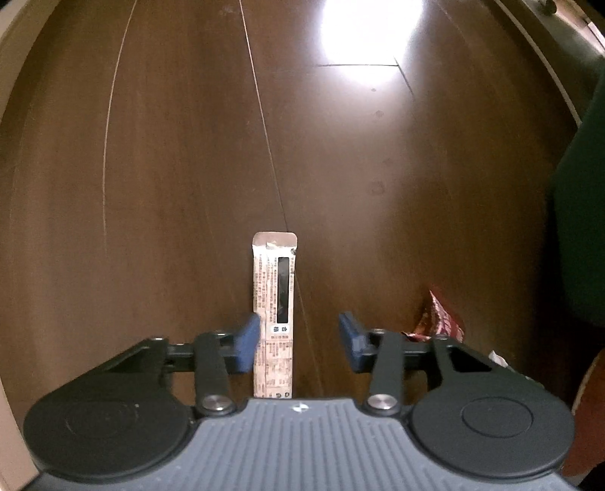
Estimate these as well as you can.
How much distance separates the camera from the wooden floor at <170, 170>? Reply in plain English. Answer: In this image, the depth of the wooden floor at <170, 170> is roughly 17.9 centimetres.
Checking: how far is the crumpled red wrapper at <439, 321> from my camera right now? Reply in plain English. Answer: Seen from the camera, the crumpled red wrapper at <439, 321> lies at a depth of 17.9 centimetres.
Find the depth of the point at <147, 85>. Reply in plain English. Answer: The estimated depth of the point at <147, 85> from the camera is 18.3 centimetres.
Estimate, in the real 3D scene, the distance from the crumpled red wrapper at <439, 321> to the wooden floor at <170, 170>. Reply in plain English. Answer: The real-world distance between the crumpled red wrapper at <439, 321> and the wooden floor at <170, 170> is approximately 21.6 centimetres.
Find the distance between the point at <103, 117> and the camera. Reply in plain English. Answer: Looking through the camera, the point at <103, 117> is about 17.7 centimetres away.
Which is farther out, the point at <209, 231> or the point at <479, 104>? Reply in plain English. Answer: Comparing the point at <479, 104> and the point at <209, 231>, the more distant object is the point at <479, 104>.
